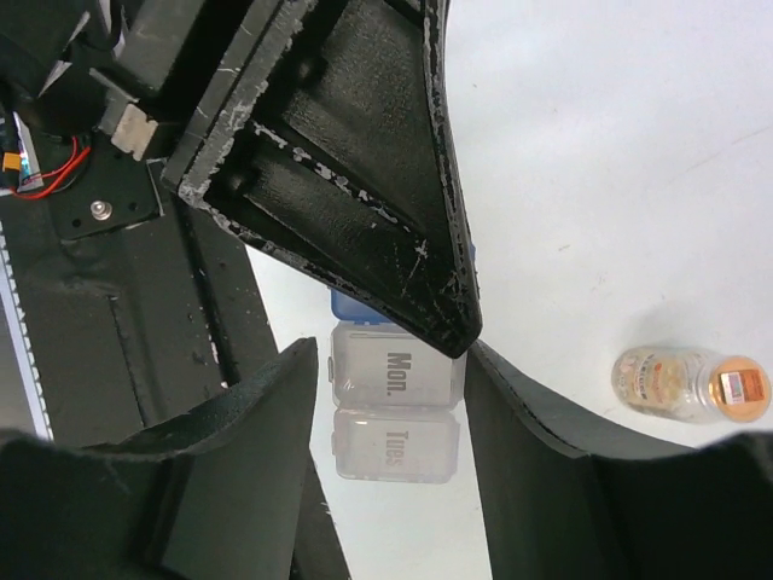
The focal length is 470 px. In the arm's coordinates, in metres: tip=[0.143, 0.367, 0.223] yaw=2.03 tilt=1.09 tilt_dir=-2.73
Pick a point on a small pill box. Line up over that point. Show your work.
Small pill box: pixel (397, 400)
Where the gripper would land: (387, 346)
Offset right in the picture ≈ 0.004 m
Offset up in the picture ≈ -0.017 m
Picture right, in the arm's axes = (cos(yaw), sin(yaw)) = (cos(2.03), sin(2.03)) = (-0.443, 0.896)
Picture up, in the arm's axes = (-sin(yaw), cos(yaw)) = (-0.896, -0.443)
Move = offset right × picture right + offset up × picture up = 0.004 × (-0.443, 0.896) + (-0.017) × (-0.896, -0.443) = (0.013, 0.011) m
Goal = tip + move = (0.143, 0.367) + (0.013, 0.011) = (0.156, 0.378) m
Distance to move = √(0.013² + 0.011²) = 0.017 m
Lined up to begin with (within 0.02 m)? 0.017 < 0.02, so yes
